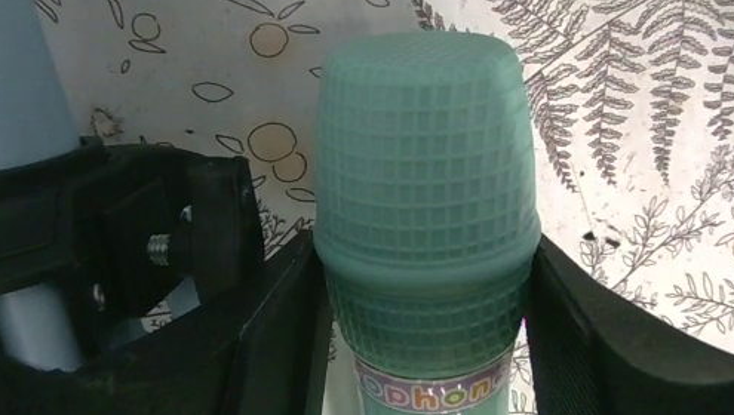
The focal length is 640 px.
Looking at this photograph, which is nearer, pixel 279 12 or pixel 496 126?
pixel 496 126

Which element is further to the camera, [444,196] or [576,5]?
[576,5]

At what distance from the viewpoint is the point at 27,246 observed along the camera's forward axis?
102 mm

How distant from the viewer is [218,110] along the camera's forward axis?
0.151 m

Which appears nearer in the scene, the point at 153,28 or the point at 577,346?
the point at 577,346

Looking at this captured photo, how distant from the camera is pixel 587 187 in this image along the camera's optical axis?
0.573ft

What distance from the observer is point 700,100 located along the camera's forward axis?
174 millimetres

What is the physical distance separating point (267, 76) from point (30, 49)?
0.166 ft

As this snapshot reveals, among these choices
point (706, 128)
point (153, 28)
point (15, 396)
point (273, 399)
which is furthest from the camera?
point (706, 128)

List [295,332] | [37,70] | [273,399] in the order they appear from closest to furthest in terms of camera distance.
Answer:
[273,399]
[295,332]
[37,70]

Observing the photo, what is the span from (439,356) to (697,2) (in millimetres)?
125

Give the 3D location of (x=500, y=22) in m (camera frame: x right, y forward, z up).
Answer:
(0.034, 0.157, 0.047)

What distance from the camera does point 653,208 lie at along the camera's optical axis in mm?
181

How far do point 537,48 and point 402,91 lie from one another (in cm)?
7.6

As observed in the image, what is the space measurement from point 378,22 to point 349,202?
0.061 metres

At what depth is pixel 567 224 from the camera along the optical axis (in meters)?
0.177

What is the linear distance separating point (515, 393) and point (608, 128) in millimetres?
102

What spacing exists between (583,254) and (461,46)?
3.76 inches

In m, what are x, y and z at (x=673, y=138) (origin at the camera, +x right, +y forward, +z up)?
(0.089, 0.175, 0.020)

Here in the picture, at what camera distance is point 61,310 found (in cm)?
10.4

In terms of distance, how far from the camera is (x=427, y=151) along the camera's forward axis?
0.332 ft

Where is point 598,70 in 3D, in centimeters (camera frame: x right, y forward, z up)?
(6.3, 16.5, 3.7)

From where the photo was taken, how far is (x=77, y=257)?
4.16 inches
